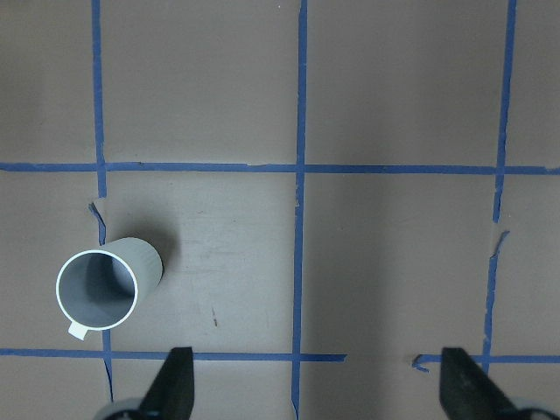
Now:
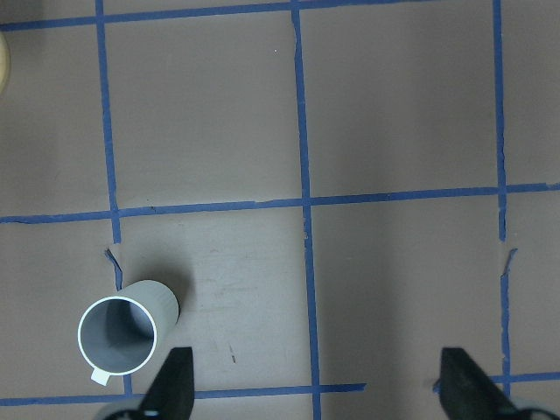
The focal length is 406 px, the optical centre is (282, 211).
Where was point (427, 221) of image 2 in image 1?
[421, 197]
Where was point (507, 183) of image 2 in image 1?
[506, 164]
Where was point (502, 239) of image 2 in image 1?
[495, 220]
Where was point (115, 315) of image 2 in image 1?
[96, 270]
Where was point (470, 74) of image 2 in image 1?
[479, 48]
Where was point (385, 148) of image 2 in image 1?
[385, 118]
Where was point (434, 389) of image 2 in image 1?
[413, 365]
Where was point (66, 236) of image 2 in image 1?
[50, 187]
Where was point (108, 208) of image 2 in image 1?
[94, 161]
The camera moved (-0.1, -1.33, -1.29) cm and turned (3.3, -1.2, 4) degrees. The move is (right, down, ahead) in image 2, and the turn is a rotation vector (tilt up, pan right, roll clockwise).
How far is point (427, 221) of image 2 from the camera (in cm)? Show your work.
Match in image 1: (421, 197)
Lens distortion: small
Corrected for the turn = (421, 197) rotated by (-3.3, 1.2, -4) degrees = (430, 210)
Disparity in y = 210 - 221 = -11 px
Pixels from centre = 210 - 211 = -1 px
Depth = (focal length · move down - pixels from centre · move ahead) / disparity = (406 · (-1.33) - (-1) · (-1.29)) / (-11) = (-539.98 - 1.29) / (-11) = -541.27 / (-11) = 49.2 cm
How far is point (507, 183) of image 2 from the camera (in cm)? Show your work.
Match in image 1: (506, 164)
Lens distortion: small
Corrected for the turn = (506, 164) rotated by (-3.3, 1.2, -4) degrees = (513, 171)
Disparity in y = 171 - 183 = -12 px
Pixels from centre = 171 - 211 = -40 px
Depth = (focal length · move down - pixels from centre · move ahead) / disparity = (406 · (-1.33) - (-40) · (-1.29)) / (-12) = (-539.98 - 51.6) / (-12) = -591.58 / (-12) = 49.3 cm
